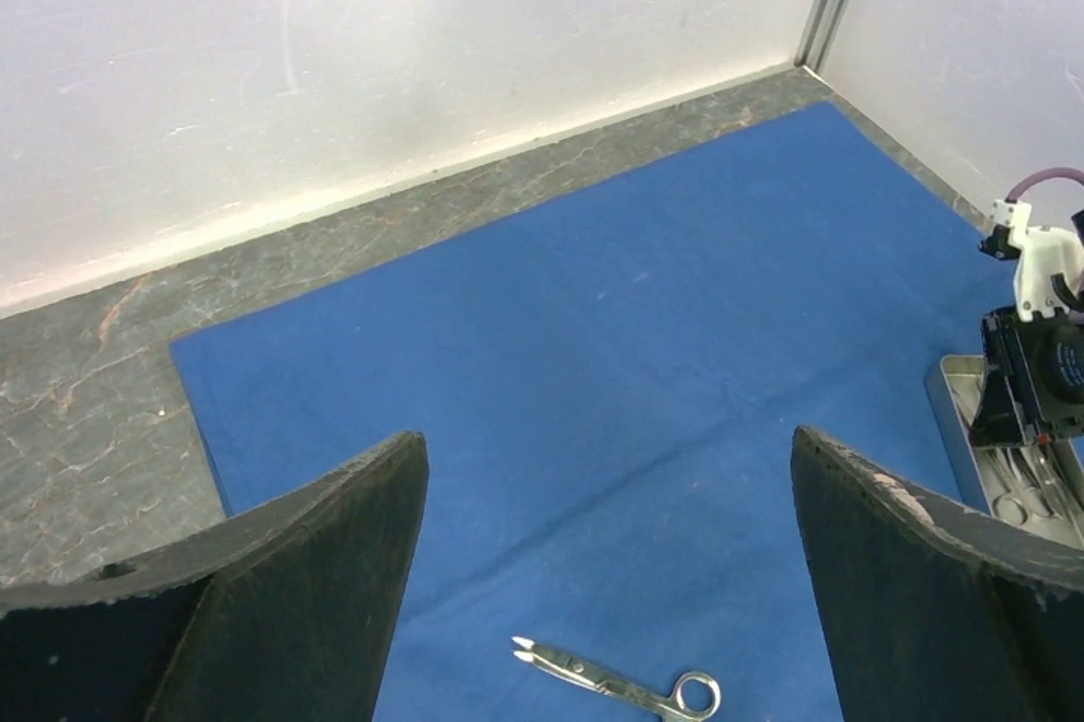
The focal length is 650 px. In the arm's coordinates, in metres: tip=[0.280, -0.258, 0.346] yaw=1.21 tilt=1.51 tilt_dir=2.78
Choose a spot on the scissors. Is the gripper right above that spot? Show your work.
Scissors: pixel (559, 662)
Going straight down, the gripper lands at: (571, 689)
Error right in the image ≈ -0.008 m
Error up in the image ≈ 0.016 m
Image right, in the arm's axes = (cos(yaw), sin(yaw)) = (cos(1.21), sin(1.21)) = (0.353, 0.936)
Image up, in the arm's axes = (-sin(yaw), cos(yaw)) = (-0.936, 0.353)
Move = error right × image right + error up × image up = -0.008 × (0.353, 0.936) + 0.016 × (-0.936, 0.353) = (-0.018, -0.002) m
Goal = tip + move = (0.280, -0.258) + (-0.018, -0.002) = (0.262, -0.260) m
Length of the move = √((-0.018)² + (-0.002)²) = 0.018 m
Lined up (within 0.02 m)? 0.018 < 0.02, so yes
